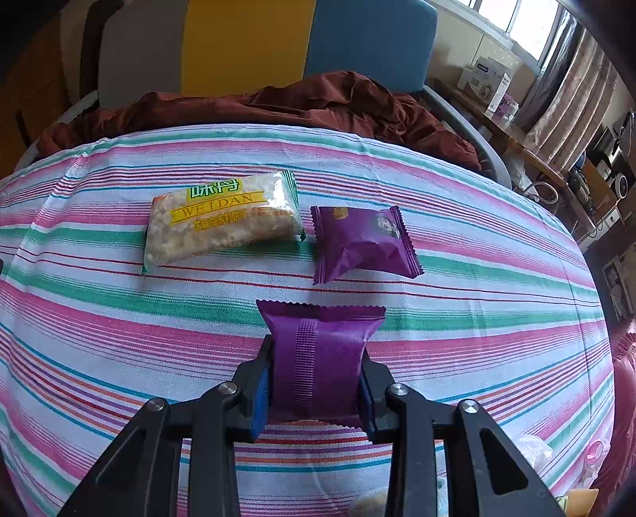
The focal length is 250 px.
Q: Could you check if the purple foil snack packet near (318, 358) is closer to the camera than 5 centimetres?
A: No
Q: Camera-to-surface at (288, 241) range? (in cm) Digits only.
A: 15.3
Q: Give the depth of the surface at (206, 146) relative to the camera. (in cm) Digits only.
A: 18.9
Q: How much farther away does the surface at (244, 79) sit than the surface at (309, 369)? (in cm) Digits only.
A: 41.7
